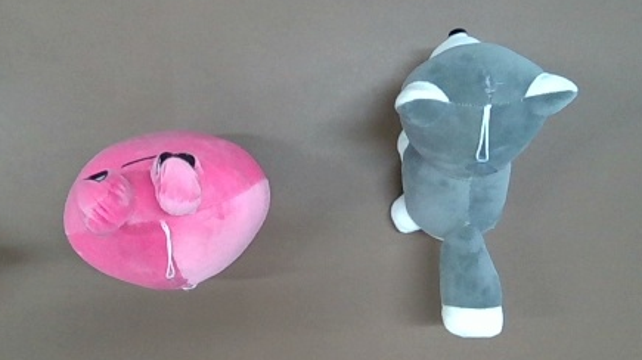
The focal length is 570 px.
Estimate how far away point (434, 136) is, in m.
0.46
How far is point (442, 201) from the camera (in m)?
0.52
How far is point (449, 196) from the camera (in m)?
0.51
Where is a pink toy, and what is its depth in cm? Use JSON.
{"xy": [167, 205], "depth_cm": 43.0}
